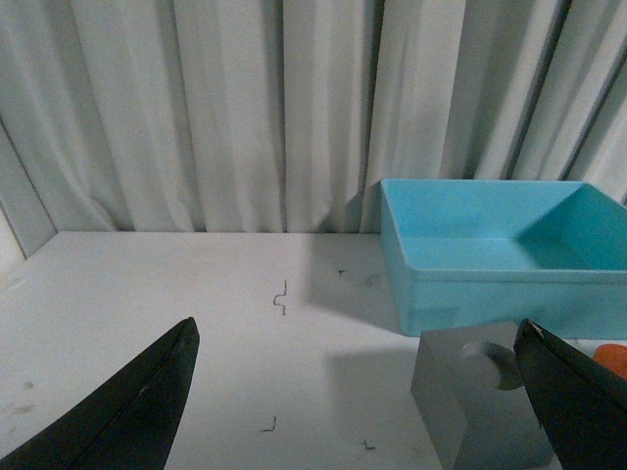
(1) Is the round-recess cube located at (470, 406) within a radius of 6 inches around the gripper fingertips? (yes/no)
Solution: no
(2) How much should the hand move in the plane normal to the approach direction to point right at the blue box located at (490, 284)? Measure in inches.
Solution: right by 6.8 inches; down by 6.7 inches
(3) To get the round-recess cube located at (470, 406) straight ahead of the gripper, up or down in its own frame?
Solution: down
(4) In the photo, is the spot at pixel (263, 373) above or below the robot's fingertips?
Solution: below
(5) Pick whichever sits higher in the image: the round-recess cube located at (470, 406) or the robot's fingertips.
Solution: the robot's fingertips
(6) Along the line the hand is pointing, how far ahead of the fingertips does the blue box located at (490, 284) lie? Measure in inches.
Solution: 9.7 inches
